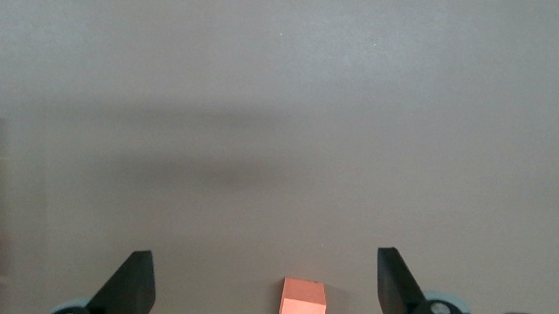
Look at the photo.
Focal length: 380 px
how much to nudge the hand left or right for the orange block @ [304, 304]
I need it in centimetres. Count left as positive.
-3
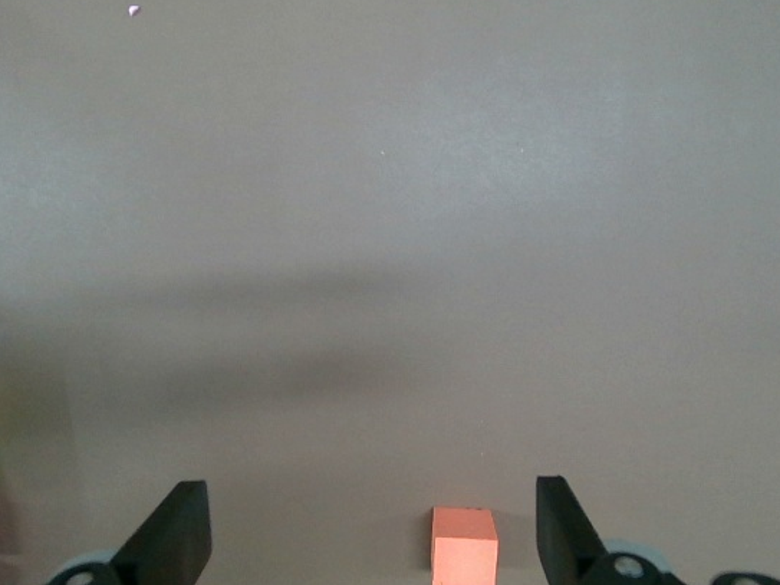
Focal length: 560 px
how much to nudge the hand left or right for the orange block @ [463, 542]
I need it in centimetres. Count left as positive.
-6
